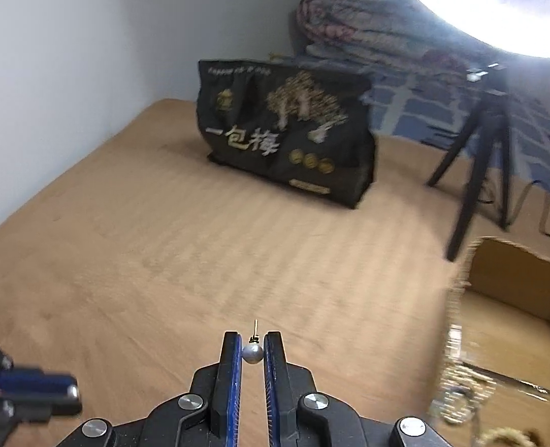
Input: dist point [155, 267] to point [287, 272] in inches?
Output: 5.1
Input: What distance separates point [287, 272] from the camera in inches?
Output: 11.1
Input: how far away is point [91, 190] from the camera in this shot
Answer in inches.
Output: 16.3
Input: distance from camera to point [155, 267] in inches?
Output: 11.5
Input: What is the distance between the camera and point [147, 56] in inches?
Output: 21.9
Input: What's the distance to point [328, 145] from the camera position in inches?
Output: 12.7
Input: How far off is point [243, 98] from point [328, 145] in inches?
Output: 4.9
